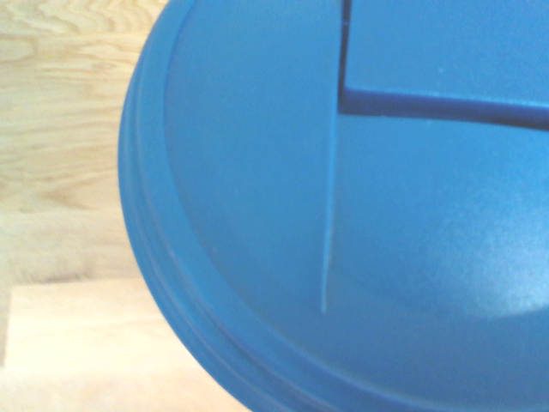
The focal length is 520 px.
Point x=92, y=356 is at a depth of thirty-two centimetres.
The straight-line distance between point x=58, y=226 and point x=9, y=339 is eight centimetres.
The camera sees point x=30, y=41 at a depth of forty centimetres.
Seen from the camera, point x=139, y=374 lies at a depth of thirty-two centimetres.
